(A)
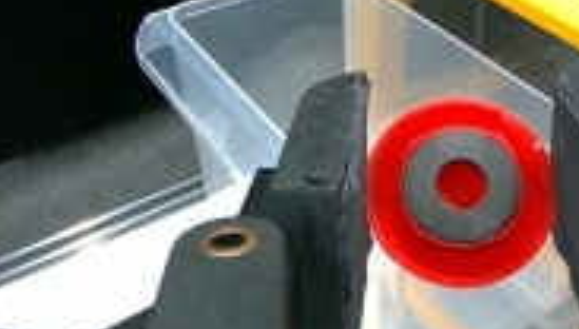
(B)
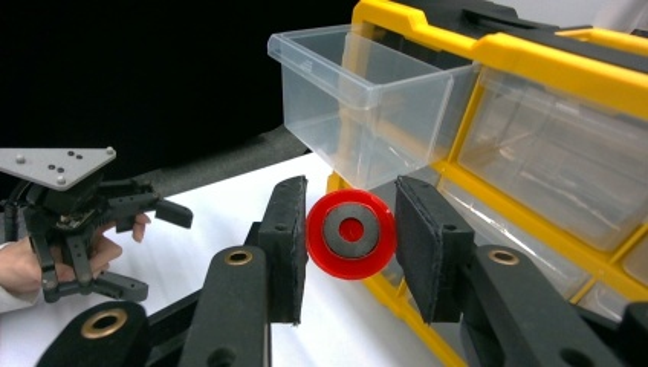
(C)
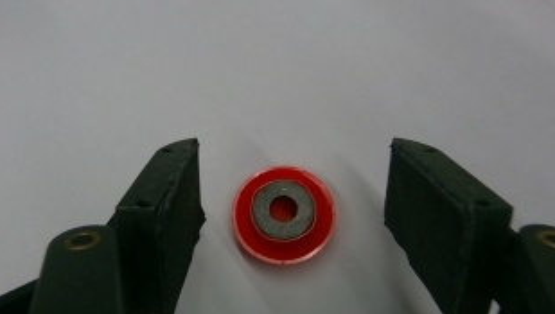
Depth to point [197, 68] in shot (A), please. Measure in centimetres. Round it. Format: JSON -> {"estimate_cm": 20}
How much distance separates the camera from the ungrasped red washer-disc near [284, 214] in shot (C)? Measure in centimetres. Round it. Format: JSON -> {"estimate_cm": 11}
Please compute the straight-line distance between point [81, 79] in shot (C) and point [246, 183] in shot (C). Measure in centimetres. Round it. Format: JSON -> {"estimate_cm": 8}
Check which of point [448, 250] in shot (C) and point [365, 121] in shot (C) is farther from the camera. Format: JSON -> {"estimate": "point [365, 121] in shot (C)"}
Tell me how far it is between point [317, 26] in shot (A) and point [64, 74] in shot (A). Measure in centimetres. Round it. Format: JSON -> {"estimate_cm": 137}
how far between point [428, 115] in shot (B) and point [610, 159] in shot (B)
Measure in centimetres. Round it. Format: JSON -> {"estimate_cm": 10}
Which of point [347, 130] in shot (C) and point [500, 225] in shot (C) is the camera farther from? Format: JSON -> {"estimate": "point [347, 130] in shot (C)"}
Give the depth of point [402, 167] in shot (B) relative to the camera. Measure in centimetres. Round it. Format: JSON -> {"estimate_cm": 25}
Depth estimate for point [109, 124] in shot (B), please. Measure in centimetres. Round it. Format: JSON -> {"estimate_cm": 130}
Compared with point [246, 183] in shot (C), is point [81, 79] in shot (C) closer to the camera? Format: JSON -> {"estimate": false}
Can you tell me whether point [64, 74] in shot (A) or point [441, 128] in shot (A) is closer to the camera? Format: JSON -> {"estimate": "point [441, 128] in shot (A)"}
